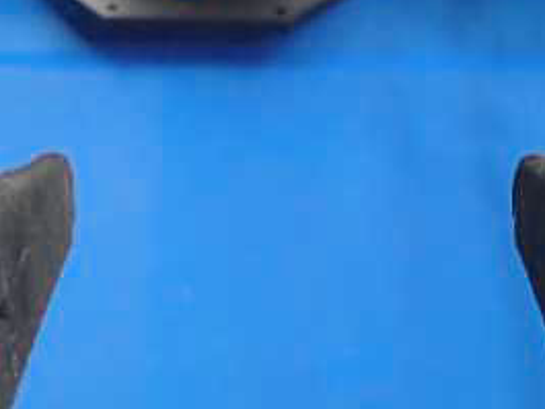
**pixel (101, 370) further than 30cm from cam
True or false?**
true

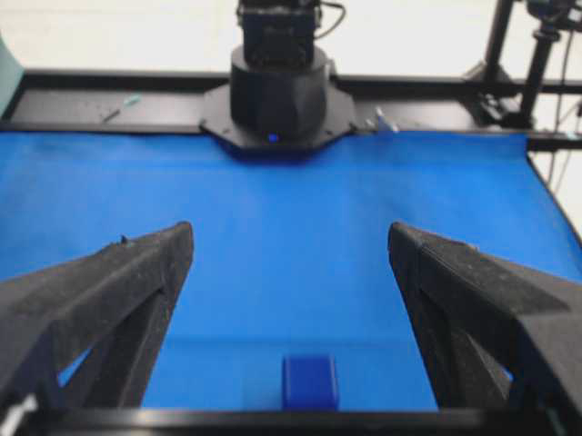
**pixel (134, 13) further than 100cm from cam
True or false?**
true

